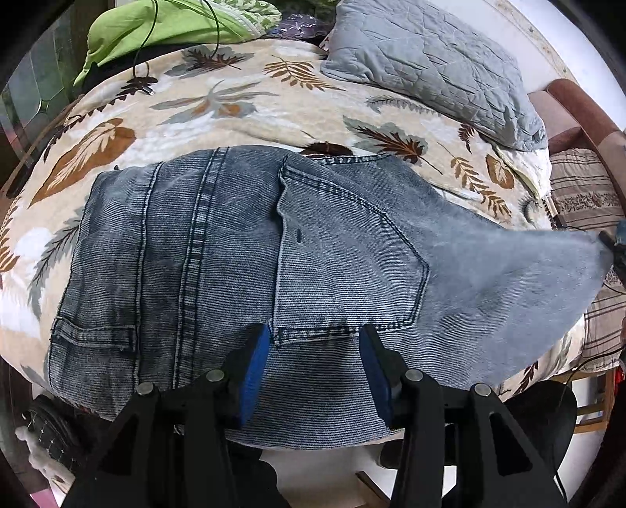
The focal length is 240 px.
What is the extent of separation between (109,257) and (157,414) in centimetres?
10.6

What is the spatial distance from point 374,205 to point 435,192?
10.0cm

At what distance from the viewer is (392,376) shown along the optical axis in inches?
3.03

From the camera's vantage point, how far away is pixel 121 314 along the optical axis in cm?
10.2

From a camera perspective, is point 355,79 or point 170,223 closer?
point 170,223

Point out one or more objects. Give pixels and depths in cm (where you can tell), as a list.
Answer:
- pants [234, 250]: 12.8 cm
- leaf-print blanket [243, 105]: 24.4 cm
- green cloth [159, 29]
- back pocket [348, 250]: 16.2 cm
- grey quilted pillow [430, 58]

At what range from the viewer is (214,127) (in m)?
0.212

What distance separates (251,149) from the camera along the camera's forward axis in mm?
154

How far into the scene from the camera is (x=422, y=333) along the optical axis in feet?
0.515

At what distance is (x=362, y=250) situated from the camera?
0.168 metres

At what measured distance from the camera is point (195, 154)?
0.137 m

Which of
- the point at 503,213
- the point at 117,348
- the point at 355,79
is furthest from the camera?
the point at 355,79

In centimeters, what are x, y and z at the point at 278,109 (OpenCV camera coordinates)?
(-4.3, -20.4, 25.6)

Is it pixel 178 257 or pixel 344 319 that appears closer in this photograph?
pixel 178 257

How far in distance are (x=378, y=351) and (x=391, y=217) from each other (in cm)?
13.4

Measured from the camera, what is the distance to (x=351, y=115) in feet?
0.972

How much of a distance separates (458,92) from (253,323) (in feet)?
1.924

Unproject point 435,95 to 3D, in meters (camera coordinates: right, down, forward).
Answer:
(0.268, -0.378, 0.369)
